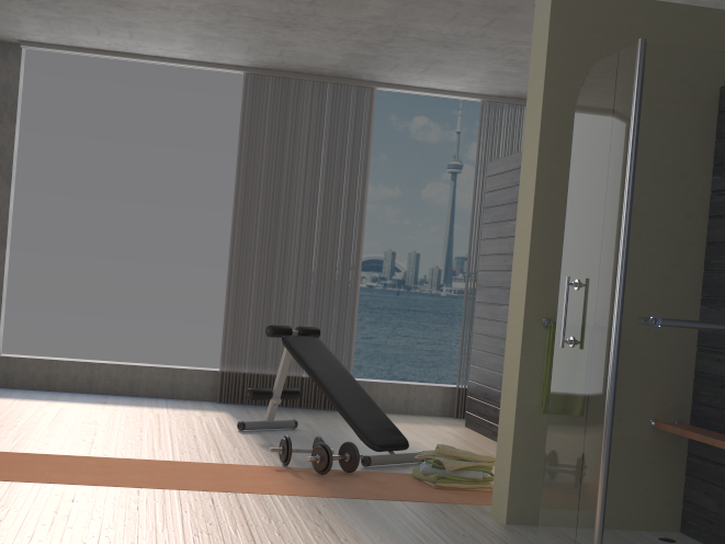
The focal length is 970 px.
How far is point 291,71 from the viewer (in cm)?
800

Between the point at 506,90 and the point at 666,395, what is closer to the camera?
the point at 666,395

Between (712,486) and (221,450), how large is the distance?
2.95 metres

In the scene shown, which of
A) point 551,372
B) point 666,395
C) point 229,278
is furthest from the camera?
point 229,278

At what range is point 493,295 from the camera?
755 centimetres

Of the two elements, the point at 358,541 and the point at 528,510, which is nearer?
the point at 358,541

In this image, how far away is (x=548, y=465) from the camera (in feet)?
13.9

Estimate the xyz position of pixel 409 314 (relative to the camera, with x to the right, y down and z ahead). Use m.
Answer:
(1.83, 1.66, 38.20)

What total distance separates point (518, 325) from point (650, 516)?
115cm

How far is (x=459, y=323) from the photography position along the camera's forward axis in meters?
37.6

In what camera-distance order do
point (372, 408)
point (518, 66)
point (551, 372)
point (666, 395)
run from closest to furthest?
point (666, 395)
point (551, 372)
point (372, 408)
point (518, 66)

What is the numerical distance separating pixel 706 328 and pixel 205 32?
436 cm

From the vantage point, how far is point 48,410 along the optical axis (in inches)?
264

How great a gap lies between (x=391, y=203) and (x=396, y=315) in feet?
14.5

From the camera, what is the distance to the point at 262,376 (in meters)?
8.01

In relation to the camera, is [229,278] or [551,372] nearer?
[551,372]

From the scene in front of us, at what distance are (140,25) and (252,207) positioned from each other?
180 cm

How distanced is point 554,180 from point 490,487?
5.71 ft

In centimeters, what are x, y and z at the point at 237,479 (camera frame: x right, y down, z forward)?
(-65, 108, 498)

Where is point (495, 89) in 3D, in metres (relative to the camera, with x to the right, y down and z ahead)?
(1.08, -1.50, 8.13)

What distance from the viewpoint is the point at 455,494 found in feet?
16.9

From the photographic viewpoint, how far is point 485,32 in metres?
6.42

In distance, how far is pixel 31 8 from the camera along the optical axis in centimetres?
657
